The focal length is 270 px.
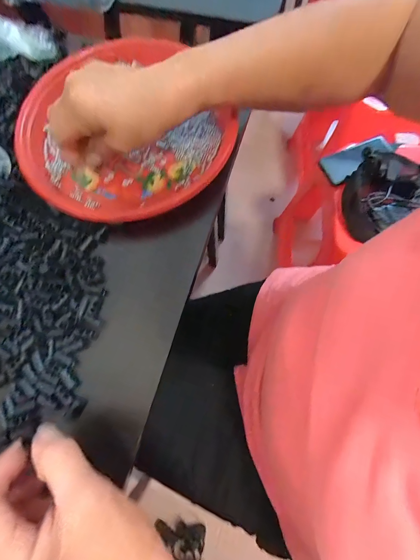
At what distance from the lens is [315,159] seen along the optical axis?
3.390 ft

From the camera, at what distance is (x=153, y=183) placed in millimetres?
296

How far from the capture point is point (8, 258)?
10.25 inches

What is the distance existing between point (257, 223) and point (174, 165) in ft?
3.092

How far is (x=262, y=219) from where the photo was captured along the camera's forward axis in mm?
1202

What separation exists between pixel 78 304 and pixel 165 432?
220mm

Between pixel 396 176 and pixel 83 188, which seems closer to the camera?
pixel 83 188

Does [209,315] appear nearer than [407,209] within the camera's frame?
Yes

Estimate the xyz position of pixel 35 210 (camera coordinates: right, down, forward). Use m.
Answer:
(-0.180, -0.071, 0.276)

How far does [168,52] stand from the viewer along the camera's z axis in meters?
0.328

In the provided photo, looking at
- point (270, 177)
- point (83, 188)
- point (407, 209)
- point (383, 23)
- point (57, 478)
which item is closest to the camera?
point (57, 478)

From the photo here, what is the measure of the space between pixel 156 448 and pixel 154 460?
0.042 ft

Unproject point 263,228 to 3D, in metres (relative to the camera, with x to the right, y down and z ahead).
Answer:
(0.242, -0.236, 1.216)

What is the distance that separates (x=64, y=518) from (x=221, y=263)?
43.96 inches

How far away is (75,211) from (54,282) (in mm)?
73

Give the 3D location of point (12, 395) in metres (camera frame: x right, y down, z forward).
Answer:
(-0.176, 0.103, 0.238)

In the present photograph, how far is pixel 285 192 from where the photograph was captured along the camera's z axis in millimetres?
1182

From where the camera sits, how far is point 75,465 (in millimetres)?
166

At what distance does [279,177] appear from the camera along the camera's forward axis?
1.142 meters

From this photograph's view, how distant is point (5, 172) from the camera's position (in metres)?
0.278

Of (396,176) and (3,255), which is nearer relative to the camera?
(3,255)

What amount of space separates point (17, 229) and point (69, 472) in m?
0.228

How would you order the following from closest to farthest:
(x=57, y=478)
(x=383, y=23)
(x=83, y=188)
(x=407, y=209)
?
(x=57, y=478) → (x=383, y=23) → (x=83, y=188) → (x=407, y=209)
